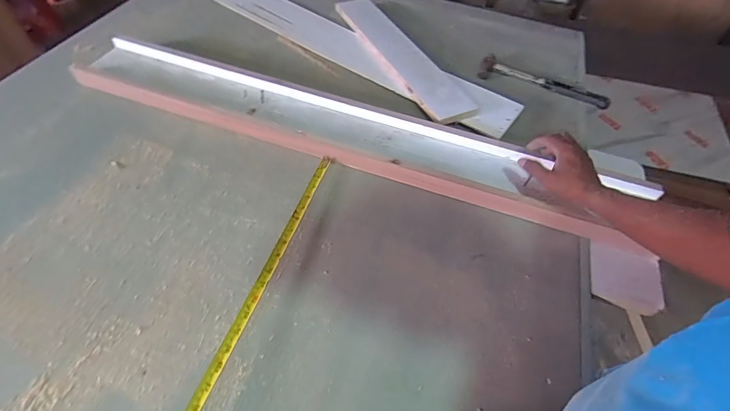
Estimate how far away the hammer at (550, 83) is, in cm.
92.3
